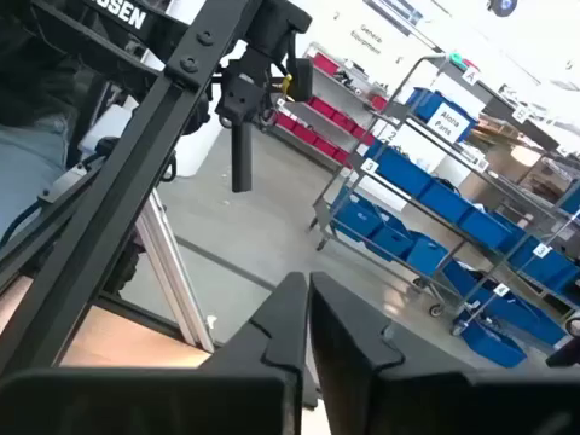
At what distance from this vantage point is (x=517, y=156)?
3.223 m

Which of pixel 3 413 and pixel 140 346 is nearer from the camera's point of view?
pixel 3 413

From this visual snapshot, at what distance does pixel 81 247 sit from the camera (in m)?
0.188

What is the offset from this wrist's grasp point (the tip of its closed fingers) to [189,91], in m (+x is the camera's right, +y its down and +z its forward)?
(-0.062, -0.092, 0.114)

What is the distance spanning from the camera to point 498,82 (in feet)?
11.504

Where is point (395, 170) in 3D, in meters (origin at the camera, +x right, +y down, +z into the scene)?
(0.683, -0.302, 2.602)

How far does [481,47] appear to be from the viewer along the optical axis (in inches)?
136.32

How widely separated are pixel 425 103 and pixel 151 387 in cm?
264.9

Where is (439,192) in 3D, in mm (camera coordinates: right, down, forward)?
(967, -161, 2616)

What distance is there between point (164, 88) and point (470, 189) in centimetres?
317.2

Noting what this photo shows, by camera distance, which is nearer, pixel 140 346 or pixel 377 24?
pixel 140 346

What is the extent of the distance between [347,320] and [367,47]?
3.812 meters

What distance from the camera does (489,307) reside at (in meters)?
2.810

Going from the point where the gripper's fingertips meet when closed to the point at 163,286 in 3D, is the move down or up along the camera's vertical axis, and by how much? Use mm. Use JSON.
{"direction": "down", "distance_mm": 37}

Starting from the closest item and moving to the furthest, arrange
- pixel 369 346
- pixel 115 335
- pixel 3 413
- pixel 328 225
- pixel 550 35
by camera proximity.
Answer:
pixel 3 413 < pixel 369 346 < pixel 115 335 < pixel 328 225 < pixel 550 35

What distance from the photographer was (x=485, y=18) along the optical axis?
3400mm

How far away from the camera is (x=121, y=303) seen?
32.6 centimetres

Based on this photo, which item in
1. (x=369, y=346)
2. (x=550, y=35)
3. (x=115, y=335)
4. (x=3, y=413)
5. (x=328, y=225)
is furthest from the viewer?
(x=550, y=35)

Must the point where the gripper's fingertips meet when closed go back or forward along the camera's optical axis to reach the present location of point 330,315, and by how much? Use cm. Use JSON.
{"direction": "back", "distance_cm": 2.8}

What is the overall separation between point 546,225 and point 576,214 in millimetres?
181

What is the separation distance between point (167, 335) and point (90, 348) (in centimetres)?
7.1

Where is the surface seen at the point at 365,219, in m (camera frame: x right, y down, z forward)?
(0.518, 0.013, 2.758)

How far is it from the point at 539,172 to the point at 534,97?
2.528 feet

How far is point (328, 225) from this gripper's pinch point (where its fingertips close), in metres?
2.716

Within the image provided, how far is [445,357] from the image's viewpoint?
2.49 inches

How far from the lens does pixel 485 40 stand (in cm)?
343.9

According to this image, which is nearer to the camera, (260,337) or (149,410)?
(149,410)
